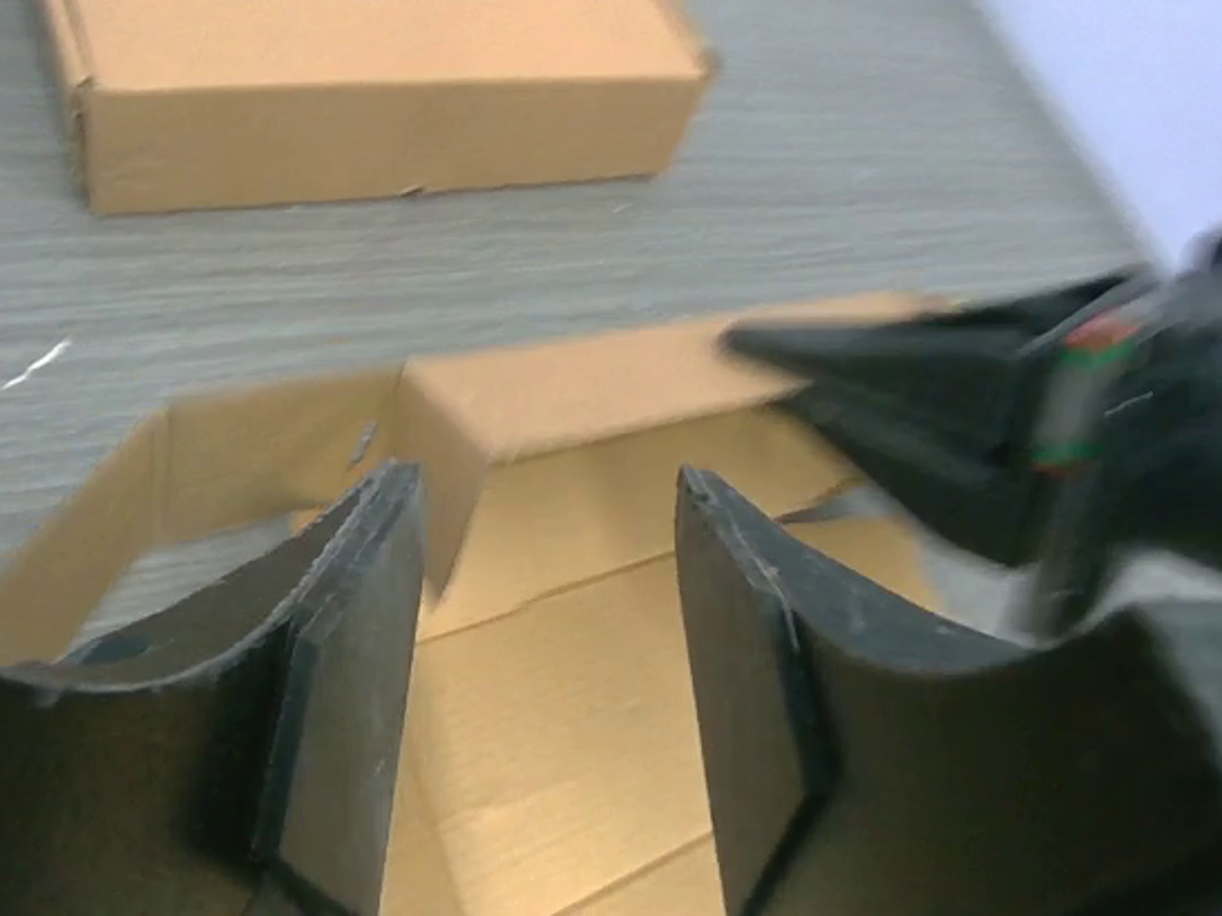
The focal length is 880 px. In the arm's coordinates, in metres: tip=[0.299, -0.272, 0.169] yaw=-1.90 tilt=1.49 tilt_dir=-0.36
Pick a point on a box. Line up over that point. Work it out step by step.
Box: pixel (287, 21)
Spot straight below the gripper: (373, 712)
Error right in the picture ≈ -0.072 m
Error up in the picture ≈ 0.216 m
Picture right, in the arm's axes = (cos(yaw), sin(yaw)) = (cos(-1.90), sin(-1.90)) = (-0.323, -0.946)
Picture up, in the arm's axes = (-sin(yaw), cos(yaw)) = (0.946, -0.323)
Move = error right · picture right + error up · picture up = -0.072 · (-0.323, -0.946) + 0.216 · (0.946, -0.323) = (0.228, -0.002) m
New position = tip + move = (0.299, -0.272) + (0.228, -0.002) = (0.527, -0.274) m
Length of the move = √(0.228² + (-0.002)²) = 0.228 m
Lined up already (within 0.02 m)? 0.228 ≥ 0.02, so no
